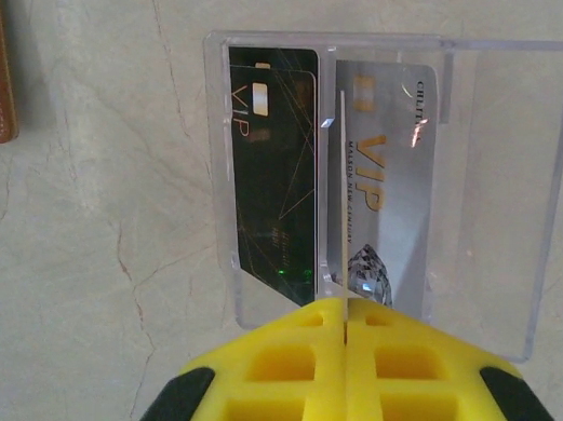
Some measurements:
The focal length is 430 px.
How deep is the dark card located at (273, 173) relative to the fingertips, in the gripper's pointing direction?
approx. 6.2 centimetres

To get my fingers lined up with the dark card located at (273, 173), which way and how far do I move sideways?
left: 2.4 centimetres

